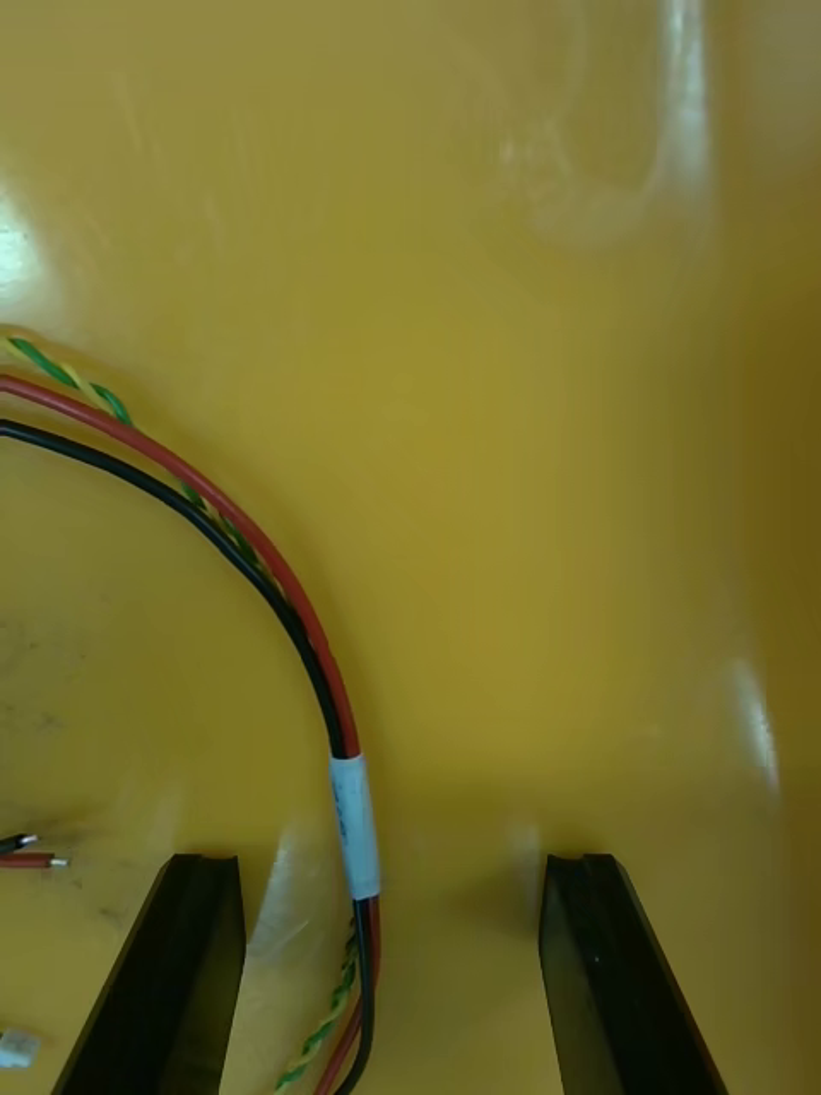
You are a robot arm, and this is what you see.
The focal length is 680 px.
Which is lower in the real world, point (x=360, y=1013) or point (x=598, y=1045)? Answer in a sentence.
Point (x=360, y=1013) is lower.
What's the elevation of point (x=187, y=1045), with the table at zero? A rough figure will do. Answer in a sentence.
Its height is 24 millimetres.
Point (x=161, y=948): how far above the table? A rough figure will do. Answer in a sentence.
Its height is 17 millimetres.
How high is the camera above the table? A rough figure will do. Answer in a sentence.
It's 81 millimetres up.
